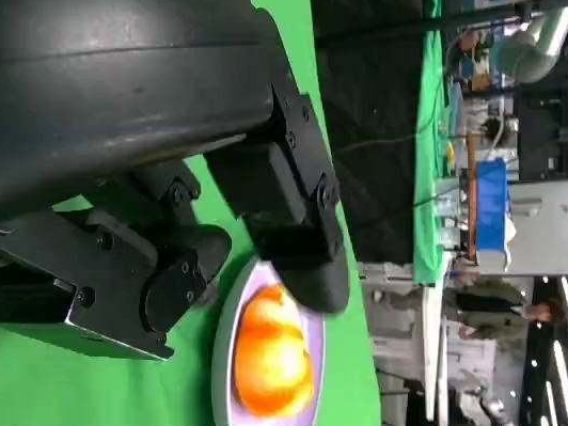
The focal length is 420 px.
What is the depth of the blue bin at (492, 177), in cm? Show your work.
True size ≈ 23.7 cm
Edges: (490, 249), (492, 160)
Apparent size = sqrt((492 - 490)^2 + (249 - 160)^2) = 89 px
Distance = focal length * true size / apparent size = 420 * 23.7 / 89 = 111.8 cm
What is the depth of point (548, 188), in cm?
162.6
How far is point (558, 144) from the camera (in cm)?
212.6
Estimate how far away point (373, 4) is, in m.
0.815
